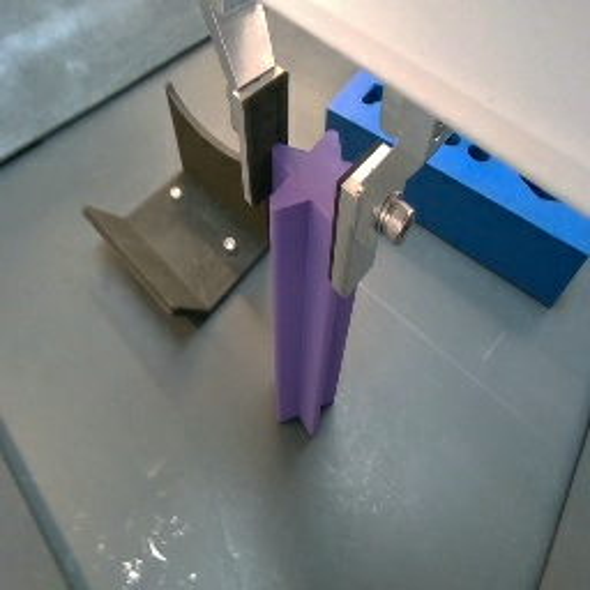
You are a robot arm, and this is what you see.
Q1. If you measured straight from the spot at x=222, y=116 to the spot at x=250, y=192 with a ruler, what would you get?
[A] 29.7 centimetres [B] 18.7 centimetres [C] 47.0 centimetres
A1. [A] 29.7 centimetres

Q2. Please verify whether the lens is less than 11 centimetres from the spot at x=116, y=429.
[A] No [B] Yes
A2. [A] No

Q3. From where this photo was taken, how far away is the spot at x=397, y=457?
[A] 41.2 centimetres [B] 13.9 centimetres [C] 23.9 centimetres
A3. [C] 23.9 centimetres

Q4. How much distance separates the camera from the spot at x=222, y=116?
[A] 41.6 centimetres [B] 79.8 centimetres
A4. [A] 41.6 centimetres

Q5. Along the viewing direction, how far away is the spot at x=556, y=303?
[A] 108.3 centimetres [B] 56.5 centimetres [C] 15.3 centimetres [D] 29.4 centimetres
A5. [D] 29.4 centimetres

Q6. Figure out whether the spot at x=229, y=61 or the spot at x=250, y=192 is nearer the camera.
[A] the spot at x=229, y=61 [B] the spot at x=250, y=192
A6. [A] the spot at x=229, y=61

